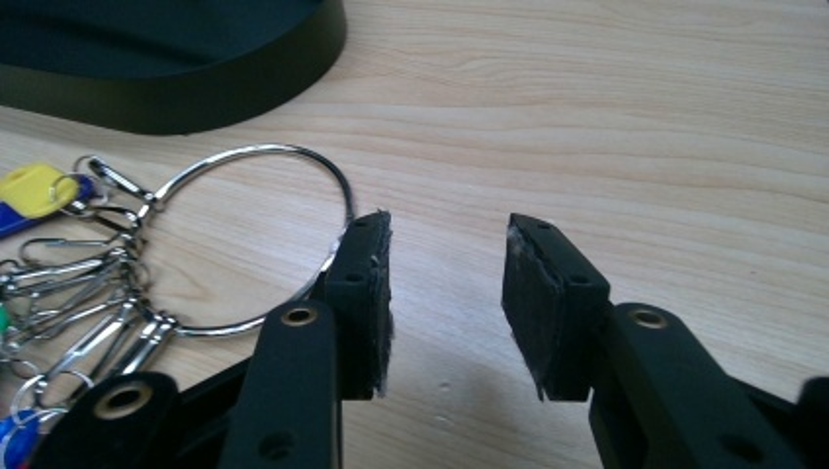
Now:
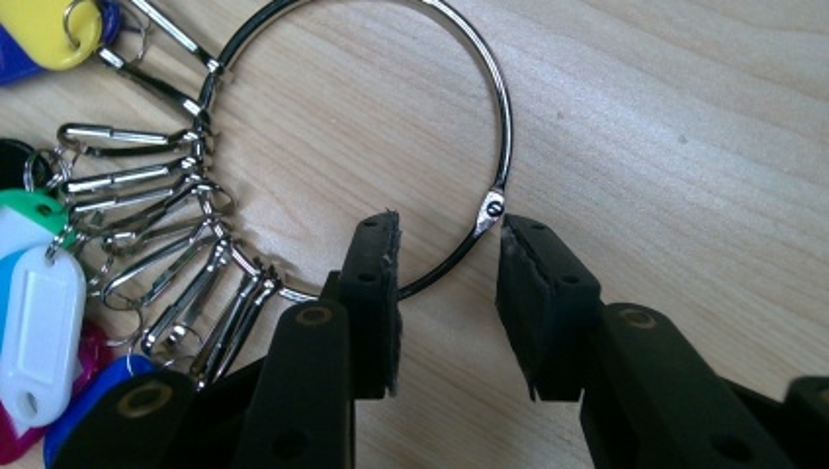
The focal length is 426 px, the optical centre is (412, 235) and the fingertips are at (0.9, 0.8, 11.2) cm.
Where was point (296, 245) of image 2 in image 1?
[196, 302]
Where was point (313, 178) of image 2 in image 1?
[215, 256]
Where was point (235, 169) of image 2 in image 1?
[154, 261]
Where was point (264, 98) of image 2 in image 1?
[184, 217]
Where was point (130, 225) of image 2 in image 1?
[56, 304]
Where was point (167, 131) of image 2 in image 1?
[107, 239]
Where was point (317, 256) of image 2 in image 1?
[214, 308]
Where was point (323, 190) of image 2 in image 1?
[222, 262]
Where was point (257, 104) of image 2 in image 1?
[178, 221]
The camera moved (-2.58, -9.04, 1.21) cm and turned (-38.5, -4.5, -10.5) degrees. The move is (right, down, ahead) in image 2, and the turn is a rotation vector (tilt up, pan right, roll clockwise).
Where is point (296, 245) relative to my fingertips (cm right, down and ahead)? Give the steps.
In image 1: (196, 302)
Lens distortion: small
With the camera's turn undone = (196, 302) rotated by (38.5, 4.5, 10.5) degrees = (225, -48)
Shift in y = -48 − 245 = -293 px
Pixels from centre = -48 − 235 = -283 px
Depth = (focal length × move down − pixels from centre × move ahead) / shift = (426 × (-9.04) − (-283) × 1.21) / (-293) = (-3851.04 − (-342.43)) / (-293) = -3508.61 / (-293) = 12.0 cm
Right of the camera = (x − centre x) × depth / focal length = (296 − 412) × 12.0 / 426 = -3.3 cm
Down from the camera = (y − centre y) × depth / focal length = (245 − 235) × 12.0 / 426 = 0.3 cm
Offset = (right, down, depth) − fingertips = (-3.3, 0.3, 12.0) − (0.9, 0.8, 11.2) = (-4.2, -0.5, 0.8) cm
If I closed now, would that point be between the fingertips? maybe
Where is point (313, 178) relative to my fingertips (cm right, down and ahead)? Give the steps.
In image 1: (215, 256)
Lens distortion: small
With the camera's turn undone = (215, 256) rotated by (38.5, 4.5, 10.5) degrees = (240, -111)
Shift in y = -111 − 178 = -289 px
Pixels from centre = -111 − 235 = -346 px
Depth = (focal length × move down − pixels from centre × move ahead) / shift = (426 × (-9.04) − (-346) × 1.21) / (-289) = (-3851.04 − (-418.66)) / (-289) = -3432.38 / (-289) = 11.9 cm
Right of the camera = (x − centre x) × depth / focal length = (313 − 412) × 11.9 / 426 = -2.8 cm
Down from the camera = (y − centre y) × depth / focal length = (178 − 235) × 11.9 / 426 = -1.6 cm
Offset = (right, down, depth) − fingertips = (-2.8, -1.6, 11.9) − (0.9, 0.8, 11.2) = (-3.7, -2.4, 0.7) cm
If I closed now, would that point be between the fingertips? no
